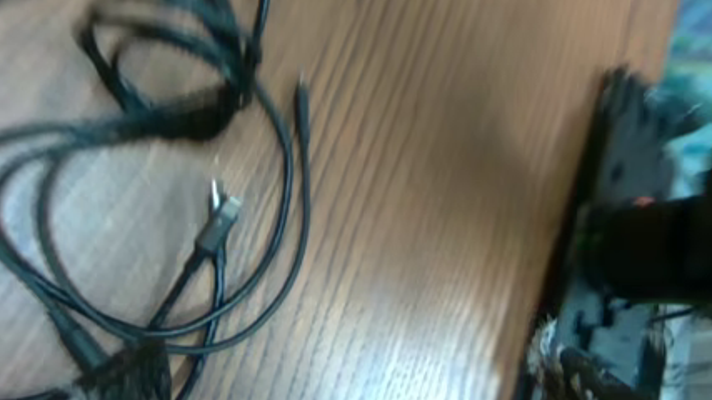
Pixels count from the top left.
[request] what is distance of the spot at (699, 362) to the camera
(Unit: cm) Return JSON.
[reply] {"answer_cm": 149.9}
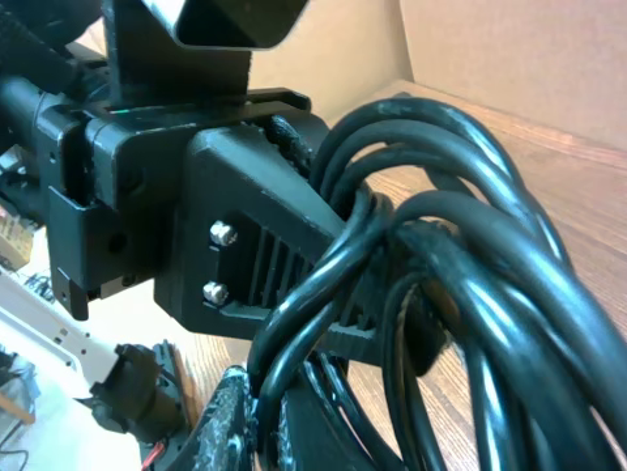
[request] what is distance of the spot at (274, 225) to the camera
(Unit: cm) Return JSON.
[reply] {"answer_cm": 10.6}
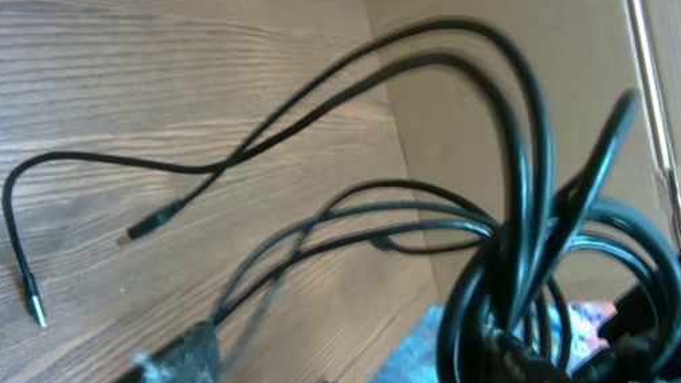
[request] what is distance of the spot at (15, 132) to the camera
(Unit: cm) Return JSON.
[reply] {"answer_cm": 35.1}
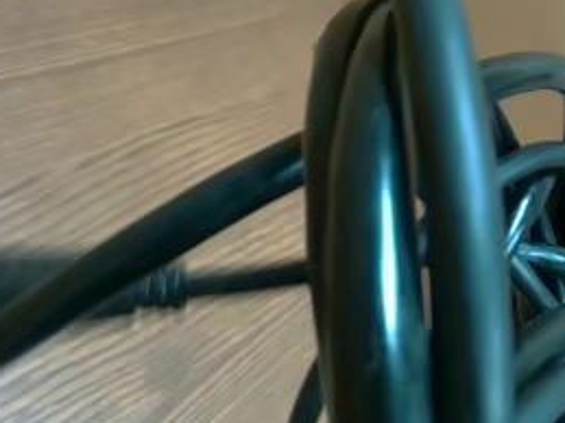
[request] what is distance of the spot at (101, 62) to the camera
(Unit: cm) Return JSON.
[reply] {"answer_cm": 67.0}
